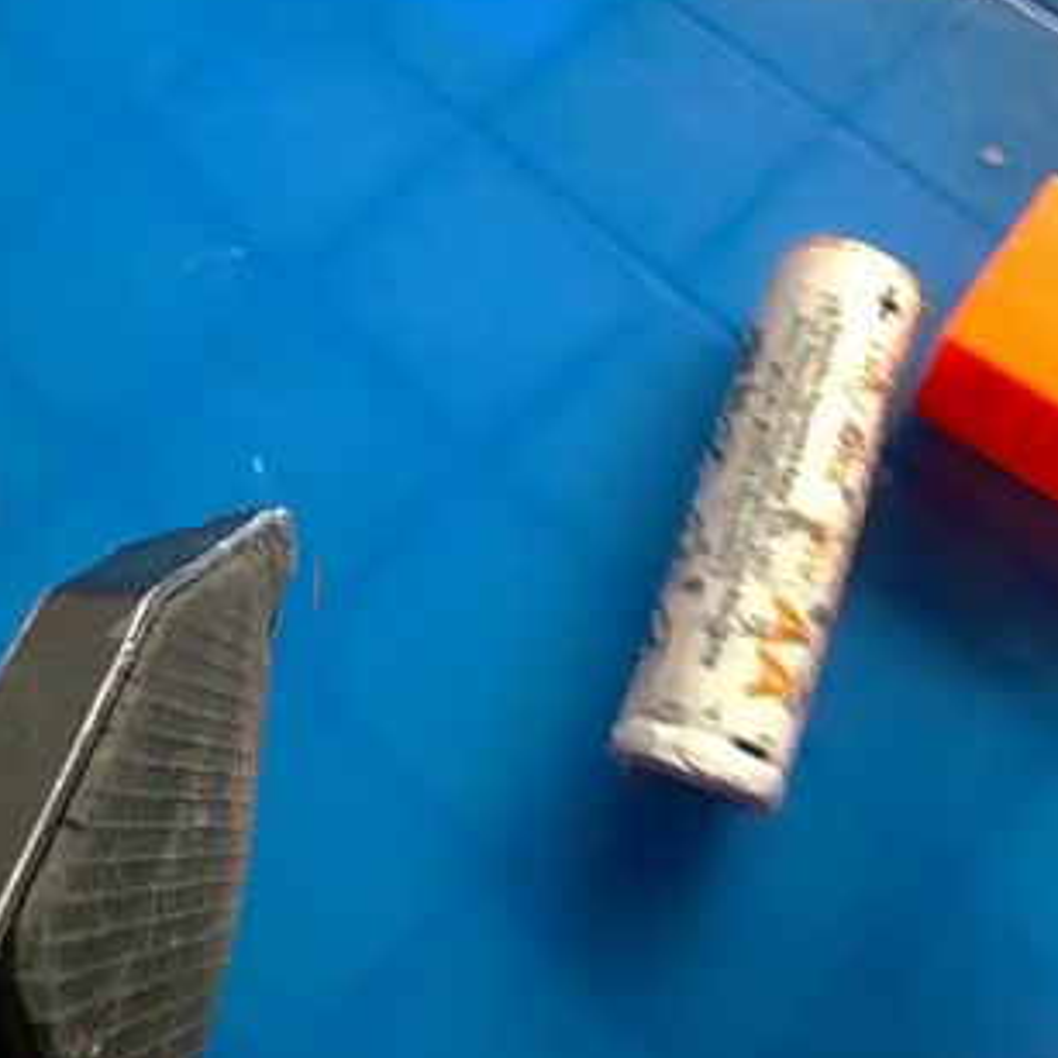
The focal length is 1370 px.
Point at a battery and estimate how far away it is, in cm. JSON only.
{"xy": [773, 518], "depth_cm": 10.7}
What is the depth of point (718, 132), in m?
0.14
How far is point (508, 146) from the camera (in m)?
0.14
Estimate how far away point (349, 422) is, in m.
0.13
